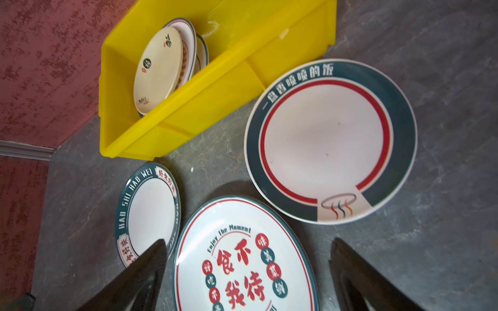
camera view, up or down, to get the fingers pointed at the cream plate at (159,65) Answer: up
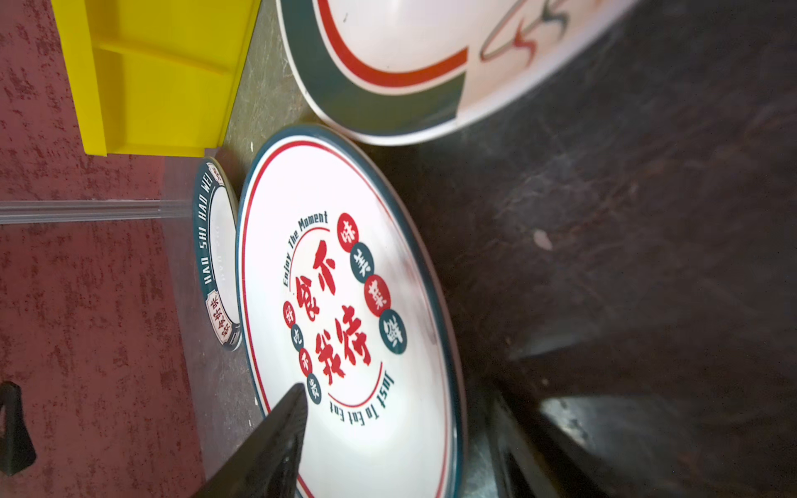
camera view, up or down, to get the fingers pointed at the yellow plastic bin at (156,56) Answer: up
